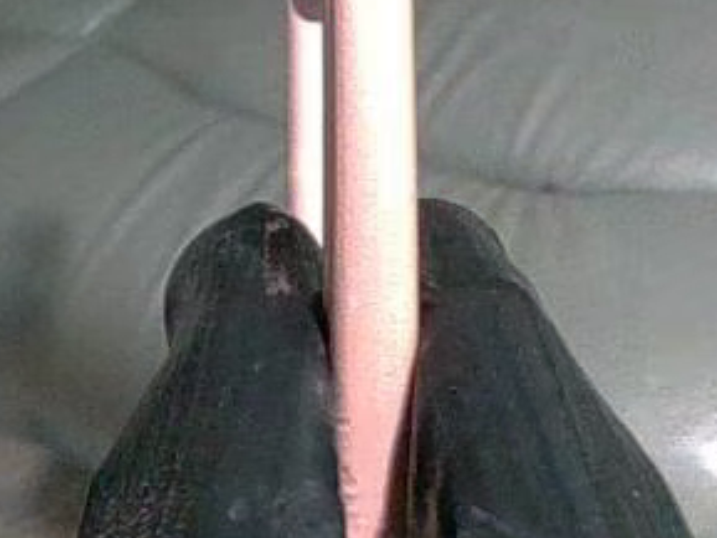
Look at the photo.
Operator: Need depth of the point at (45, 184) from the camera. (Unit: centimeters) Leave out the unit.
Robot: 62.6
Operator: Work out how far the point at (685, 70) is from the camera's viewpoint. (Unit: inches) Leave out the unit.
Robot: 27.0
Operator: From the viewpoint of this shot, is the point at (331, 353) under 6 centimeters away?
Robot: No
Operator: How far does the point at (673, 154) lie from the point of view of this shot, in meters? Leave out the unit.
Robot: 0.626
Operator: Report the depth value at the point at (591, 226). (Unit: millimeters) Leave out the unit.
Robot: 583
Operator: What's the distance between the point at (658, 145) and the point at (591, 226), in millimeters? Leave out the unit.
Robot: 88
